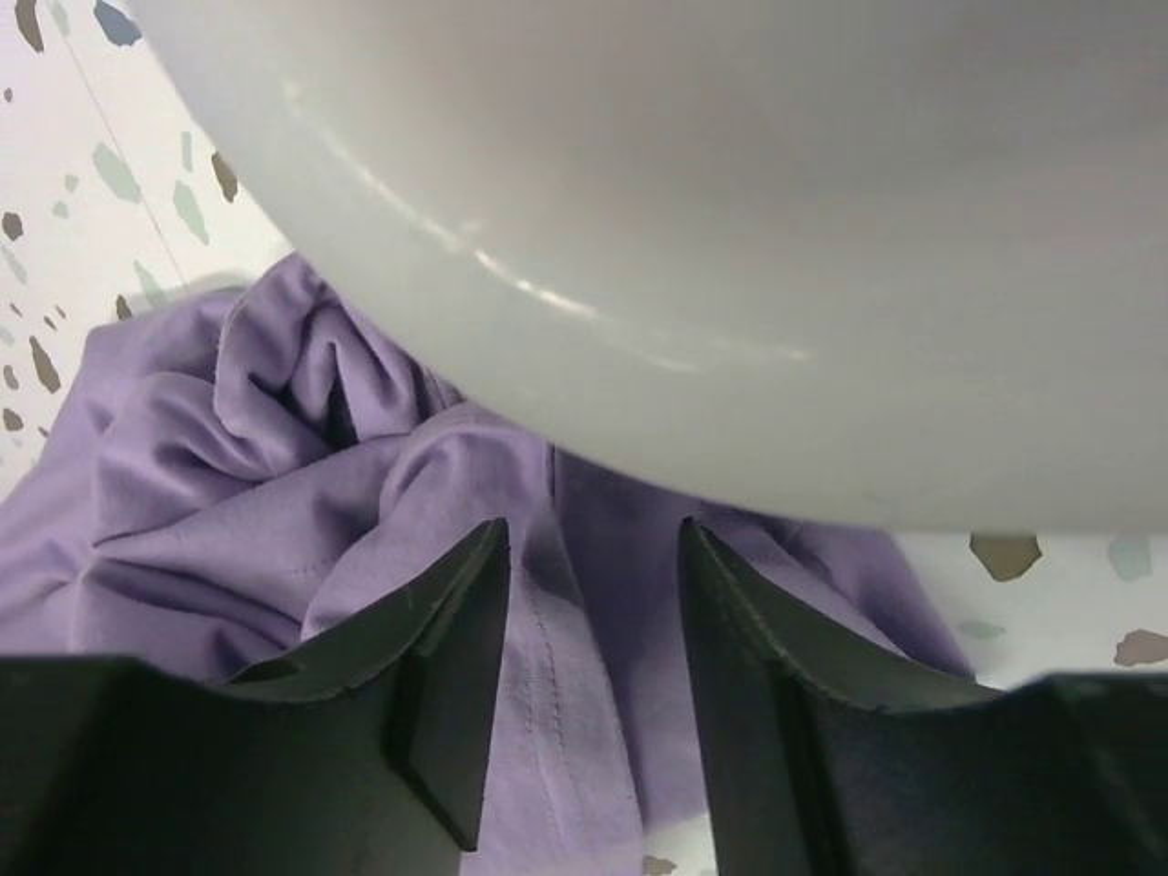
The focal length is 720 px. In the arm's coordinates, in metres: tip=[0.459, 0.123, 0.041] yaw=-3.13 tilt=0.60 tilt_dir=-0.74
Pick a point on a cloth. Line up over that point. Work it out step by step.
Cloth: at (252, 469)
Going straight down, the gripper lands at: (626, 497)
Gap right in the image ~ -0.095 m
Gap up in the image ~ -0.005 m (measured in the arm's xy plane; from this camera angle, the point appears above the landing spot)
Image right, in the arm's axes = (cos(yaw), sin(yaw)) = (cos(-3.13), sin(-3.13)) = (-1.000, -0.012)
Image up, in the arm's axes = (-sin(yaw), cos(yaw)) = (0.012, -1.000)
Move = gap right * image right + gap up * image up = -0.095 * (-1.000, -0.012) + (-0.005) * (0.012, -1.000) = (0.095, 0.006) m
New position = tip + move = (0.459, 0.123) + (0.095, 0.006) = (0.554, 0.129) m
Distance to move = sqrt(0.095**2 + 0.006**2) = 0.095 m
Lined up already (within 0.02 m)? 0.095 >= 0.02, so no
